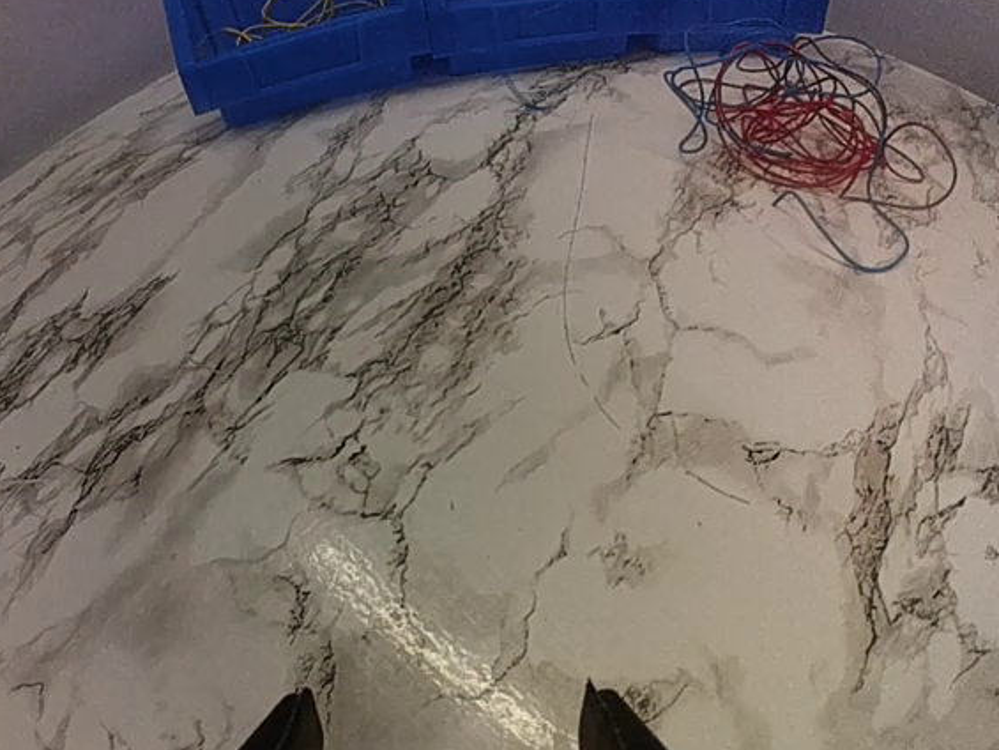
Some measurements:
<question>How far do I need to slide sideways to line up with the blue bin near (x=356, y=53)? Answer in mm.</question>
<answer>55 millimeters left</answer>
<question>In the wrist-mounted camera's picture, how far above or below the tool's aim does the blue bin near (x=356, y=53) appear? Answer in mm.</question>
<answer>152 millimeters up</answer>
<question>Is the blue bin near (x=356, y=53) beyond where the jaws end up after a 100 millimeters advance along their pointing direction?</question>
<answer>yes</answer>
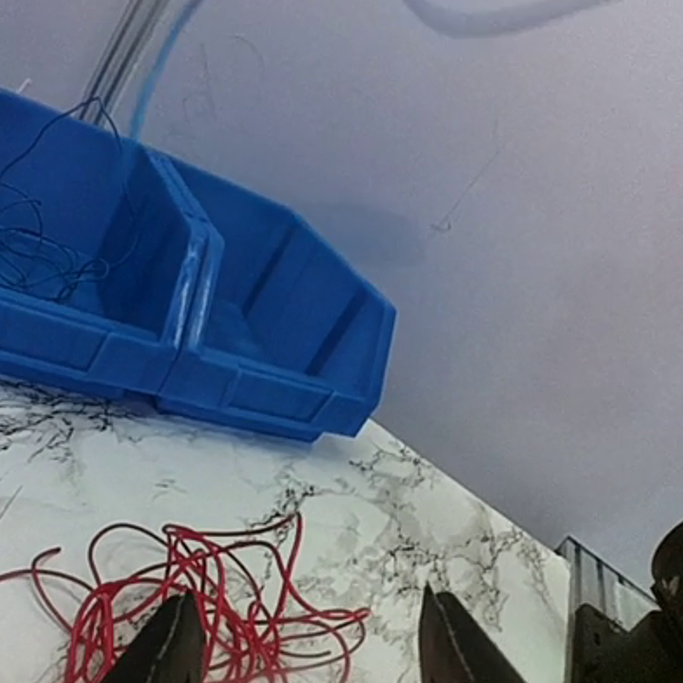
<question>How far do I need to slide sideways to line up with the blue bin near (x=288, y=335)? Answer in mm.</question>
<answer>16 millimeters left</answer>
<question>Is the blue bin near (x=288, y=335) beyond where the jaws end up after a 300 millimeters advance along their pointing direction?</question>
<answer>yes</answer>
